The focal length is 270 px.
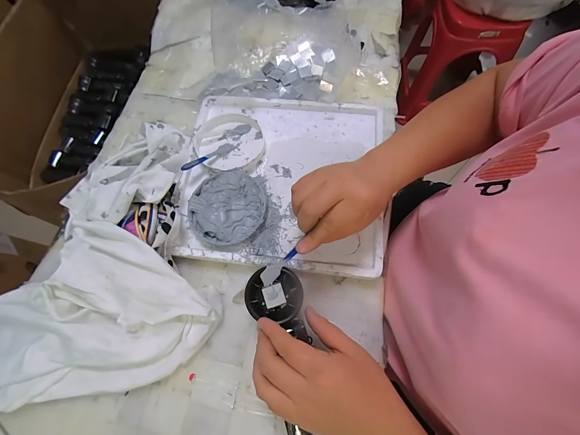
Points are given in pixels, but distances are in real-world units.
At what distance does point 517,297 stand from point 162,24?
66.0 centimetres

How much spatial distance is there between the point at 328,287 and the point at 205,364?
163 mm

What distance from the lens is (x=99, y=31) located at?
0.853 m

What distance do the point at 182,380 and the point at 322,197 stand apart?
24.9 cm

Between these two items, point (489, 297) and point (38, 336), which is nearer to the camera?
point (489, 297)

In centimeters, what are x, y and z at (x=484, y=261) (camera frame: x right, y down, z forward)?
(13.8, 3.1, 19.1)

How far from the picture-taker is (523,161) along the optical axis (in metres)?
0.199

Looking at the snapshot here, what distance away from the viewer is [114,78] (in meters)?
0.882

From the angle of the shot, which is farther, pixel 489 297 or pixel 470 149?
pixel 470 149

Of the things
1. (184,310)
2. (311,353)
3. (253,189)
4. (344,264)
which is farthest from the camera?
(253,189)

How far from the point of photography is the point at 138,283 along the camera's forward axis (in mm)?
296

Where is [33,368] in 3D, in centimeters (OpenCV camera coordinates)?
(-27.3, 16.0, 28.6)

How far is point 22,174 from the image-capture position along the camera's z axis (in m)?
0.718

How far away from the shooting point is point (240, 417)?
0.279 meters

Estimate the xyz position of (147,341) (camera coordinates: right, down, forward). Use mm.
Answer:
(-158, 136, 297)

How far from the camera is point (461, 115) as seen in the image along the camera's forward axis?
0.318m

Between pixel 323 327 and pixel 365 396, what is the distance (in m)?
0.068

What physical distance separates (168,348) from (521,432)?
0.997ft

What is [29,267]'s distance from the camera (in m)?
0.860

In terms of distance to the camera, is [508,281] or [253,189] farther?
[253,189]

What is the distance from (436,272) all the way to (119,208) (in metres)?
0.336

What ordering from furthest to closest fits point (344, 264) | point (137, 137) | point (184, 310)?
point (137, 137), point (344, 264), point (184, 310)

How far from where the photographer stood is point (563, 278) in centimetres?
16.1
